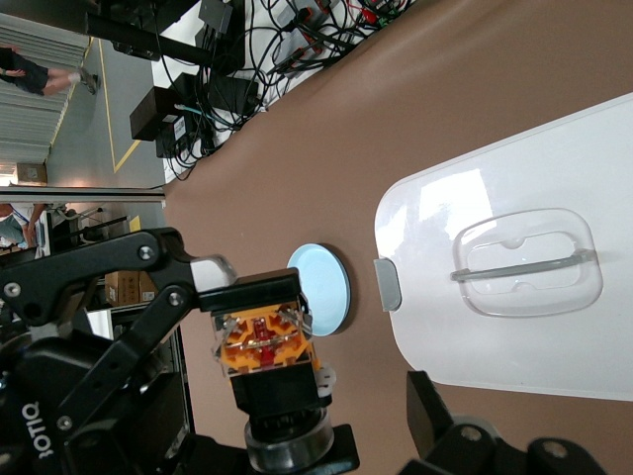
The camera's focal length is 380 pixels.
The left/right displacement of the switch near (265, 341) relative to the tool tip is 17 mm to the left.
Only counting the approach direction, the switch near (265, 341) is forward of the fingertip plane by 38 mm.
